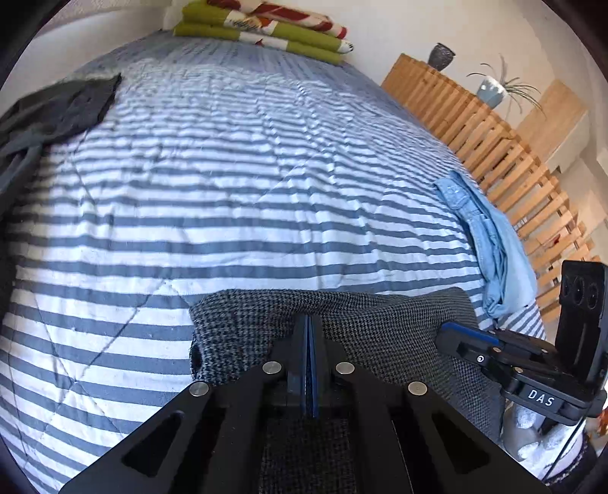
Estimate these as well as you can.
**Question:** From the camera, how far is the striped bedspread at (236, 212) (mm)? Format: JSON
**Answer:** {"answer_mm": 198}

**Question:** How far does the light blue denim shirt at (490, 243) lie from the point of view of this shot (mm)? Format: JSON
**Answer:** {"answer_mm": 299}

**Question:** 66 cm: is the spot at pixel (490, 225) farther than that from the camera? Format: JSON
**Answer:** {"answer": false}

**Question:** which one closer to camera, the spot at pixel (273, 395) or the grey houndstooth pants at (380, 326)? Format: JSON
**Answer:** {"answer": "spot at pixel (273, 395)"}

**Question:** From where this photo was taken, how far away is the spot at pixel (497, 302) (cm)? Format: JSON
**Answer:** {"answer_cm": 26.3}

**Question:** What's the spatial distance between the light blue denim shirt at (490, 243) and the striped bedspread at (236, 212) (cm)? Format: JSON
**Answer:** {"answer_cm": 38.8}

